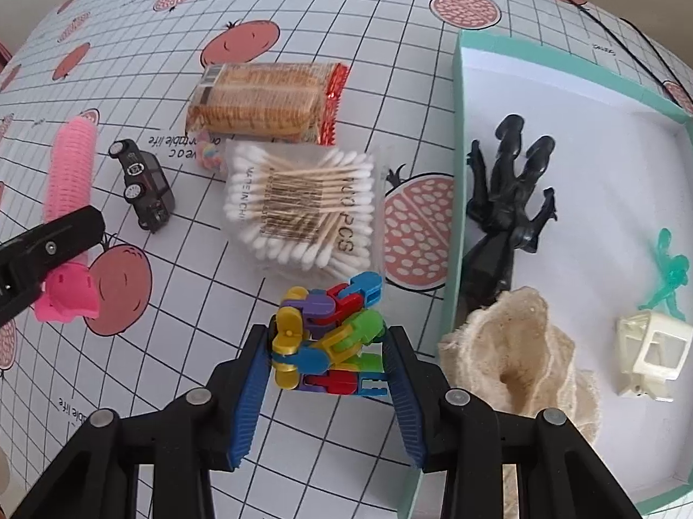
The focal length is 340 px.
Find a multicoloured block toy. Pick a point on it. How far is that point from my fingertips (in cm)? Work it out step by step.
Where the fingertips would meet: pixel (326, 338), depth ≈ 12.9 cm
Multicoloured block toy: pixel (324, 329), depth ≈ 11.1 cm
Ahead = object depth − fingertip depth = 11.1 − 12.9 = -1.8 cm
Right of the fingertips ≈ -0.1 cm
Down from the fingertips ≈ -0.8 cm
Total distance = √(ahead² + right² + down²) = √((-1.8)² + (-0.1)² + (-0.8)²) = 2.0 cm
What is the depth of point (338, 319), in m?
0.111
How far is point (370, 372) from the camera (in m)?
0.109
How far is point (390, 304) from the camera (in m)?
0.194
